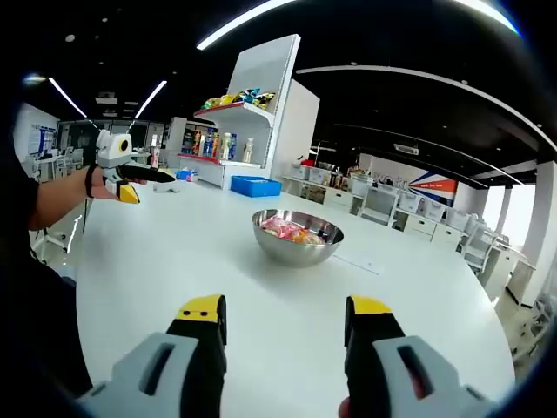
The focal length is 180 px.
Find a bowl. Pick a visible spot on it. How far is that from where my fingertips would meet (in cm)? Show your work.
Where the fingertips would meet: at (301, 284), depth ≈ 12.8 cm
Bowl: at (296, 251), depth ≈ 32.1 cm
Forward = object depth - fingertip depth = 32.1 - 12.8 = 19.3 cm
Right of the fingertips ≈ 0.6 cm
Down from the fingertips ≈ 1.9 cm
Distance = sqrt(forward^2 + right^2 + down^2) = sqrt(19.3^2 + 0.6^2 + 1.9^2) = 19.4 cm
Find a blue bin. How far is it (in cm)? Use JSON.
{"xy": [256, 185], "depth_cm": 98.2}
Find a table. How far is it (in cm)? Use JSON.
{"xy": [174, 261], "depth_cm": 30.4}
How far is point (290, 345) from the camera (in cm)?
19.2
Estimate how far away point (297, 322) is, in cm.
23.6
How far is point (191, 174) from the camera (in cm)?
108.9
